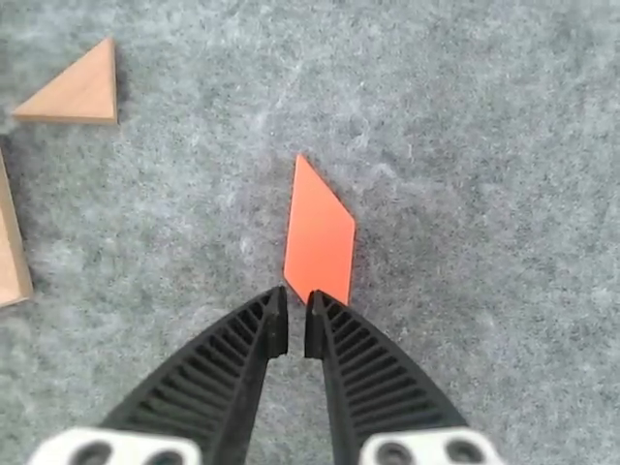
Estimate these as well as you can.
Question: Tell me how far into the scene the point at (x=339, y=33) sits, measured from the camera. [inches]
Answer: Around 7.4in.

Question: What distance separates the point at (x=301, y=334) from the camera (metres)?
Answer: The depth is 0.170m.

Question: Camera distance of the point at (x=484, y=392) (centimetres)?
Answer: Somewhere near 17.5cm.

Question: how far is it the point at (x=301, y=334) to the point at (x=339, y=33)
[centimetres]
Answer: Roughly 12.8cm in a straight line.

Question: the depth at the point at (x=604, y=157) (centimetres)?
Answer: The camera is 19.5cm from the point at (x=604, y=157).

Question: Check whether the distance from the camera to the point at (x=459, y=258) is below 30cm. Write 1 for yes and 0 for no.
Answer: 1

